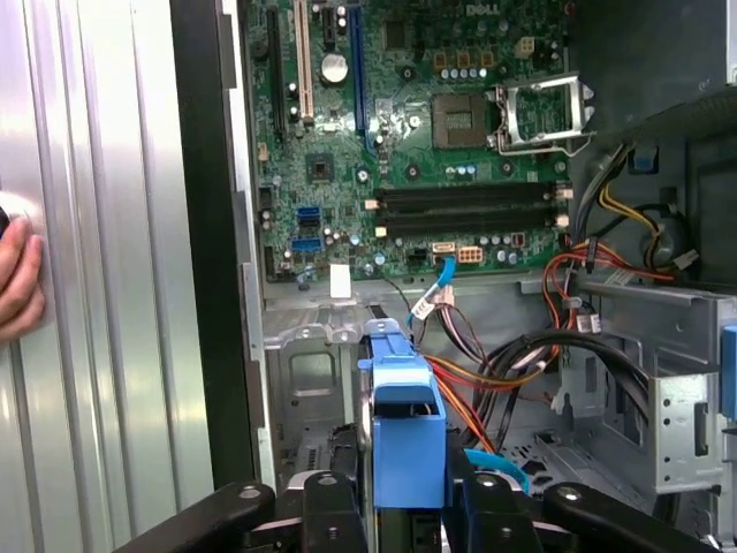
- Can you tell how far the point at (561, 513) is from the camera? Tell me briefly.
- I'd estimate 104 mm.
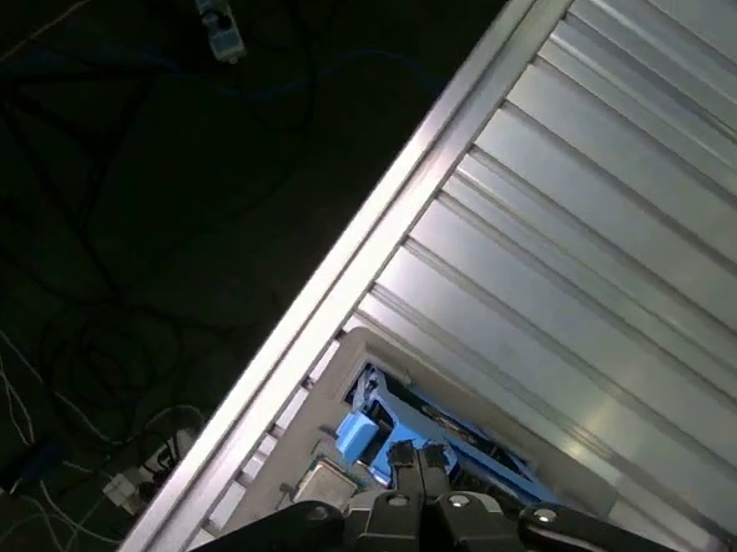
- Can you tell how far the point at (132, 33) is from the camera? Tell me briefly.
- I'd estimate 1116 mm.
